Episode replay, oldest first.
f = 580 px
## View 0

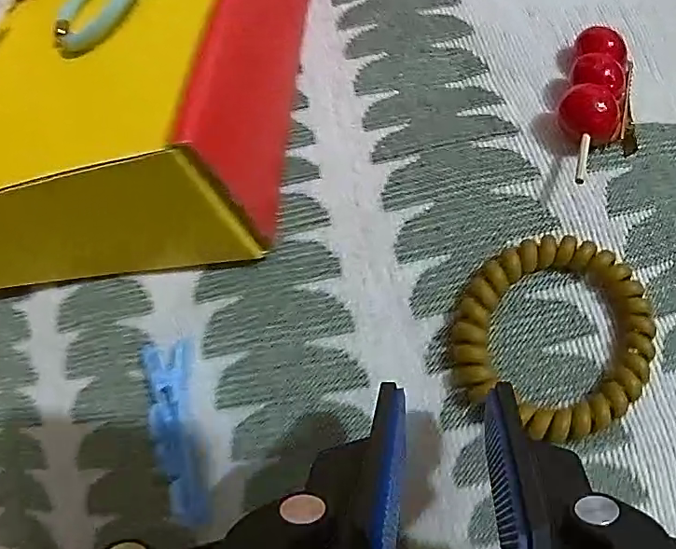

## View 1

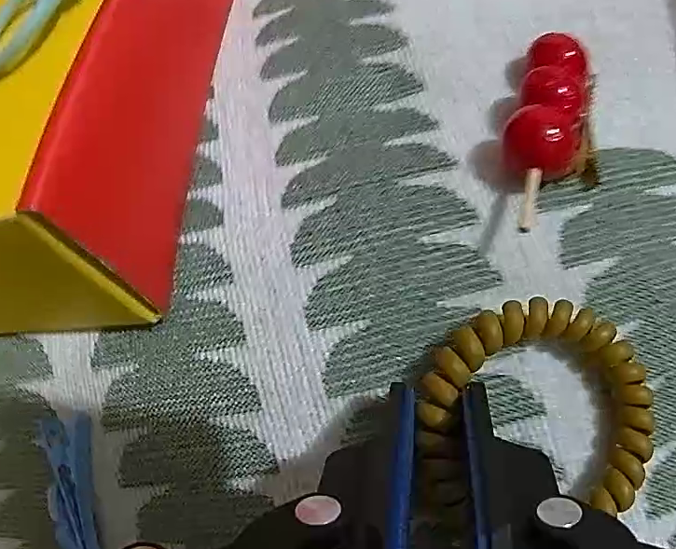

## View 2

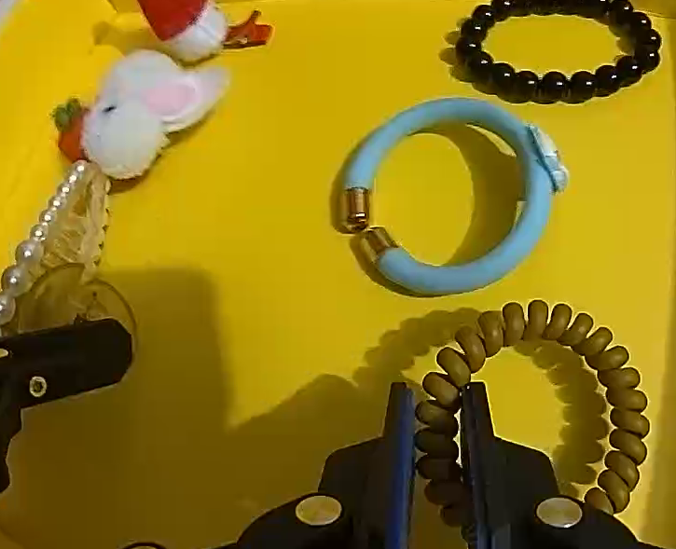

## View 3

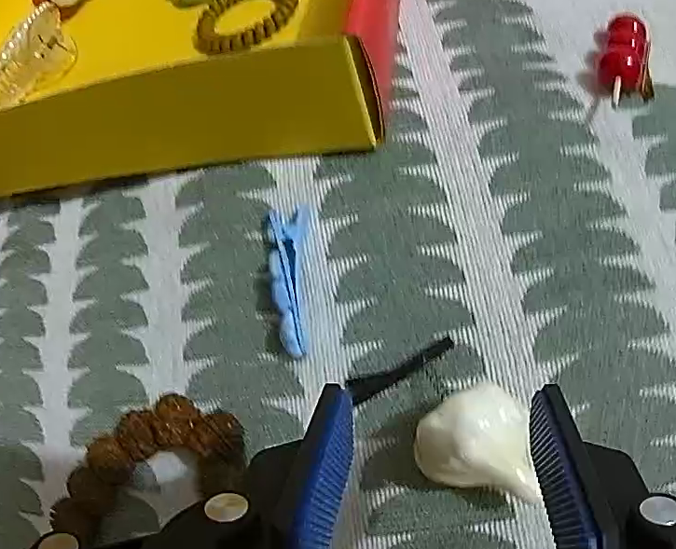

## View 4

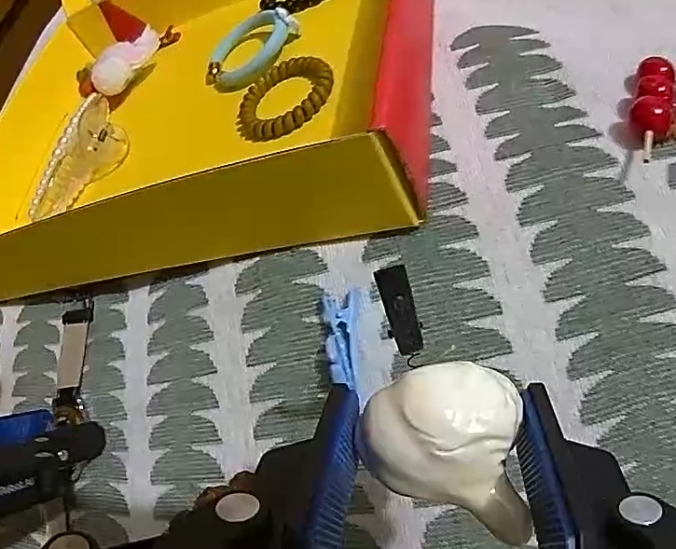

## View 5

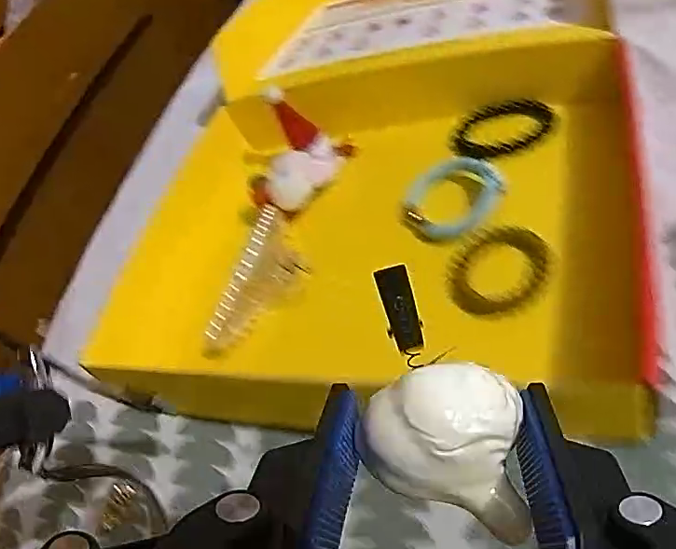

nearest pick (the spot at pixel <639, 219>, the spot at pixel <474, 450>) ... spot at pixel <474, 450>
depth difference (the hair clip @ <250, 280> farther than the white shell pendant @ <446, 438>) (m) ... 0.253
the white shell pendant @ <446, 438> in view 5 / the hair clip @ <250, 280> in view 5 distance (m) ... 0.265
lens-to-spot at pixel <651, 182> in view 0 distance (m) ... 0.159
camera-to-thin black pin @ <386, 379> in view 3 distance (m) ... 0.194
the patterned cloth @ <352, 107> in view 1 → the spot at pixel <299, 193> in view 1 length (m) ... 0.032
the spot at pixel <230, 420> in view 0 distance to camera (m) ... 0.168
